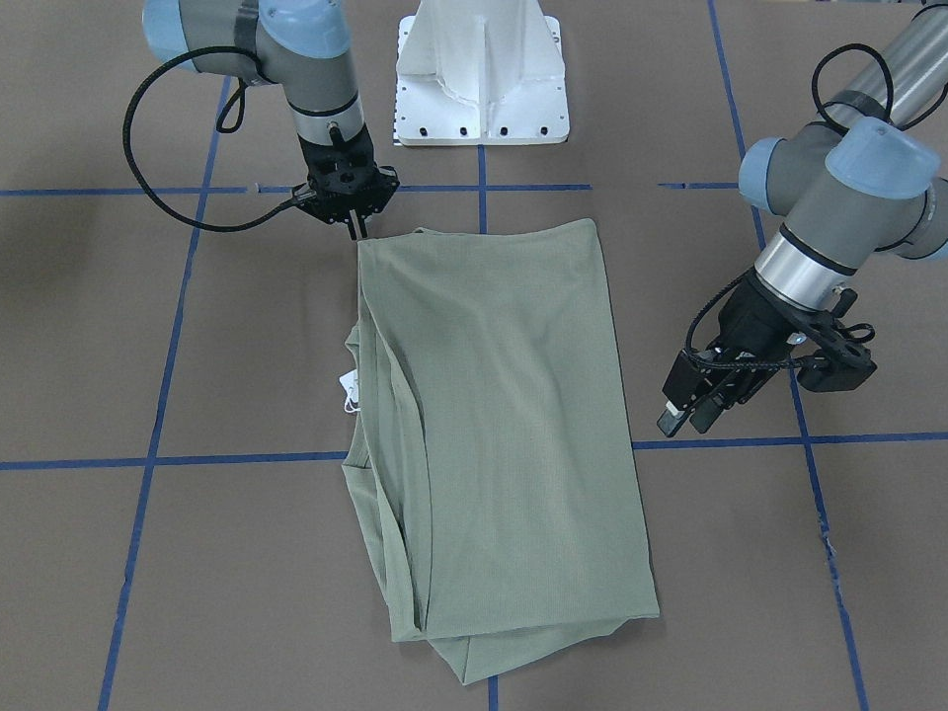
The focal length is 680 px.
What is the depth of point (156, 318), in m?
0.883
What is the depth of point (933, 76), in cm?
71.4
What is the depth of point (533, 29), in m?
0.990
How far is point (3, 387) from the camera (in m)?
0.843
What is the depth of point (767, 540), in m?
0.805
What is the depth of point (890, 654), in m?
0.755
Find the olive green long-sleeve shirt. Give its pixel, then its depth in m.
(491, 461), 0.818 m
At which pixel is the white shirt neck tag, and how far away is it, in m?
(350, 381), 0.858 m
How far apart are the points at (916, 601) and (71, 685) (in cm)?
92.2
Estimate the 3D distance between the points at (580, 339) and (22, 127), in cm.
88.5
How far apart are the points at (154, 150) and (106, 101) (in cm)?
12.5
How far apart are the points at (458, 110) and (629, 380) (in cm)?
49.7
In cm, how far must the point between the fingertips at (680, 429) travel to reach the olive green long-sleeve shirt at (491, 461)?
23.6
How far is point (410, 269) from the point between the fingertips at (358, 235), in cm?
8.4
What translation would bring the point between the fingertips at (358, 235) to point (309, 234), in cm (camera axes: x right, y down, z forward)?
-7.9, -0.9, 3.9
